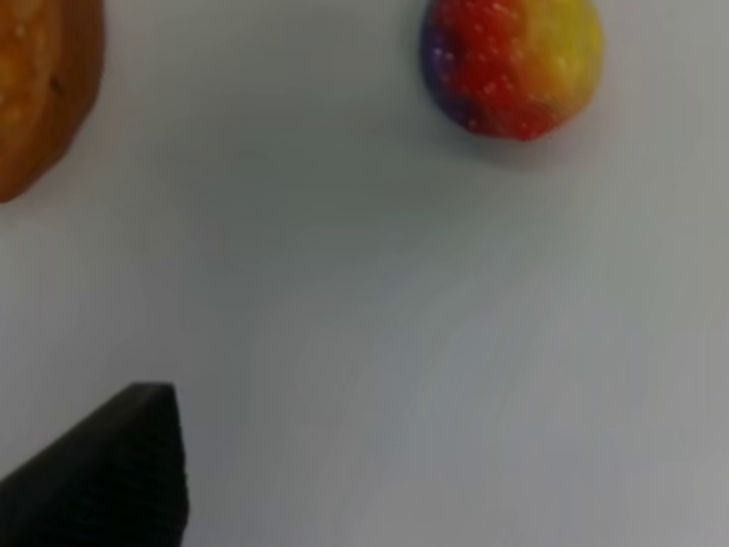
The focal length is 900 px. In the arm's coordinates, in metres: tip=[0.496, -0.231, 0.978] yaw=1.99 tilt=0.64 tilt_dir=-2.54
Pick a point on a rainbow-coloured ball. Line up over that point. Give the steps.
Rainbow-coloured ball: pixel (512, 40)
Where the gripper would land: (541, 432)
Gap right in the image ≈ -0.006 m
Gap up in the image ≈ 0.129 m
Image right, in the arm's axes = (cos(yaw), sin(yaw)) = (cos(1.99), sin(1.99)) = (-0.407, 0.913)
Image up, in the arm's axes = (-sin(yaw), cos(yaw)) = (-0.913, -0.407)
Move = gap right × image right + gap up × image up = -0.006 × (-0.407, 0.913) + 0.129 × (-0.913, -0.407) = (-0.115, -0.058) m
Goal = tip + move = (0.496, -0.231) + (-0.115, -0.058) = (0.381, -0.289) m
Length of the move = √((-0.115)² + (-0.058)²) = 0.129 m
Lined up already (within 0.02 m)? 0.129 ≥ 0.02, so no
